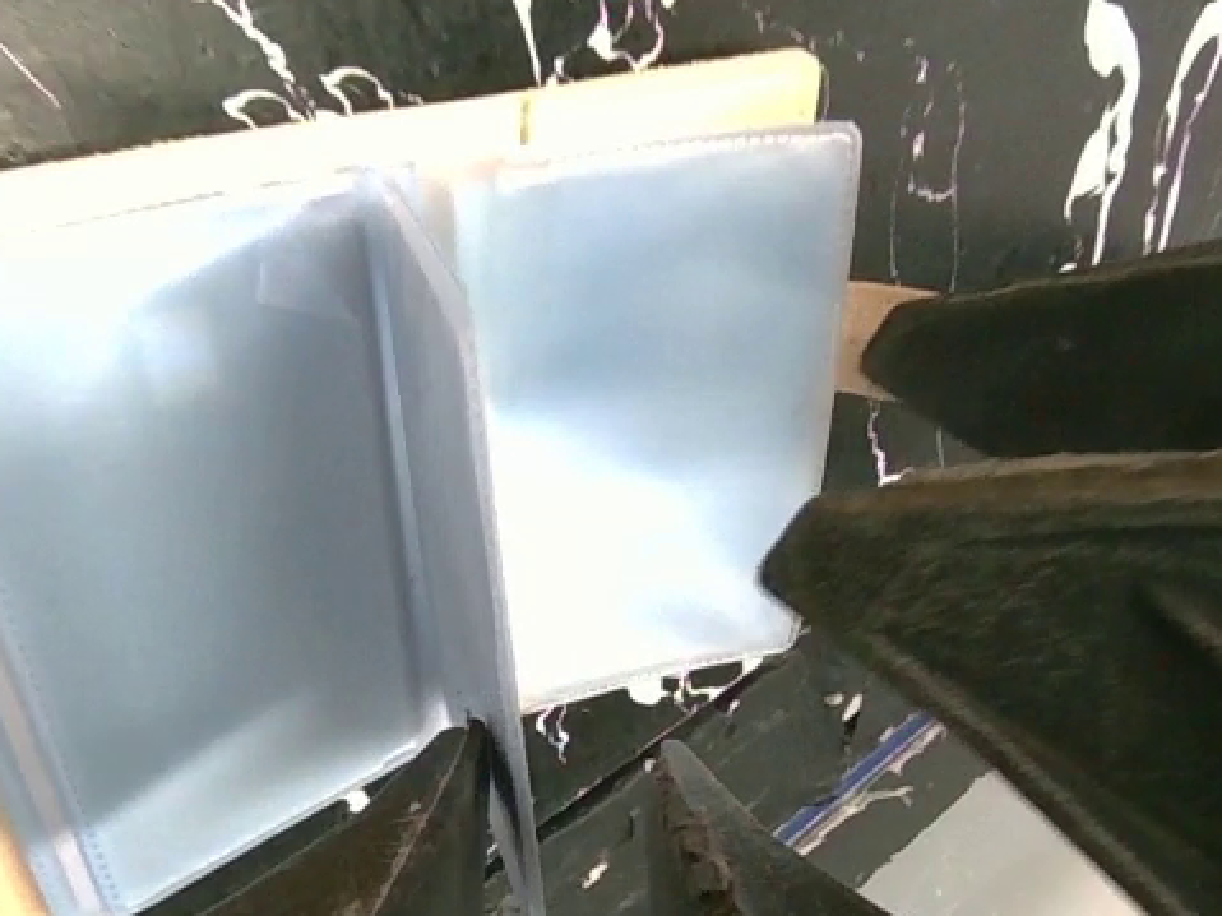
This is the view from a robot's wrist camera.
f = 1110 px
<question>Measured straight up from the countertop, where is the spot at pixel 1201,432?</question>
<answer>It's 2.5 in up.</answer>
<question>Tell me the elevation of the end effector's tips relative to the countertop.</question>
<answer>The tips are 1.5 in up.</answer>
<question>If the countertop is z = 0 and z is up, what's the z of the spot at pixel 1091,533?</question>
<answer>Its height is 3.5 in.</answer>
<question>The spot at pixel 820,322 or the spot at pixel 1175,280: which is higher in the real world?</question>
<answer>It's the spot at pixel 1175,280.</answer>
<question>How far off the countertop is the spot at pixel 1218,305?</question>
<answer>Its height is 2.4 in.</answer>
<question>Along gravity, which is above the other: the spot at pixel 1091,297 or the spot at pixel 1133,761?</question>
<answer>The spot at pixel 1133,761 is higher.</answer>
